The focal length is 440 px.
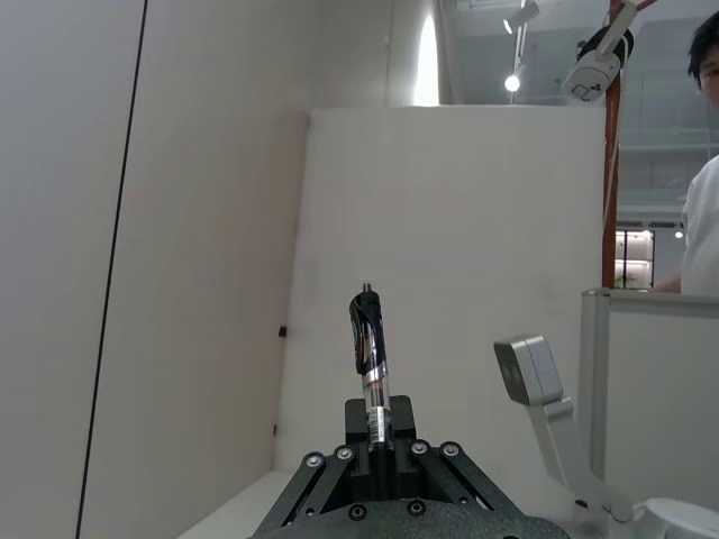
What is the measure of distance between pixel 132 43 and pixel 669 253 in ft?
16.39

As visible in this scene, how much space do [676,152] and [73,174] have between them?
4877mm

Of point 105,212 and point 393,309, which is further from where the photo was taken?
point 393,309

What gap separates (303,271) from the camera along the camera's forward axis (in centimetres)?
85.8

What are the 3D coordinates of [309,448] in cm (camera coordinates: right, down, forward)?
(-9.6, 34.3, 81.6)

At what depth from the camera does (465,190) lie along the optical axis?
799mm

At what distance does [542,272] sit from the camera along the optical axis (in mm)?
750

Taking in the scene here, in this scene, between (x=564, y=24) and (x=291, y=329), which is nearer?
(x=291, y=329)

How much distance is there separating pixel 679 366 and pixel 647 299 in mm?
100

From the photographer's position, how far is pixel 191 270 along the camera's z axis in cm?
55.7

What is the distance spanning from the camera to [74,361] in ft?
1.31

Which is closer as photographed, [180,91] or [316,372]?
[180,91]

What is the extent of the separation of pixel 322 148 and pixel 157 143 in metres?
0.43

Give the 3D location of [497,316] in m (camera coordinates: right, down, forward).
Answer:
(0.233, 0.091, 0.761)

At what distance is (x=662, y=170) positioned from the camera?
4051 mm

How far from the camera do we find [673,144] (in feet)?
12.53

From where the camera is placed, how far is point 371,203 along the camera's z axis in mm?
840
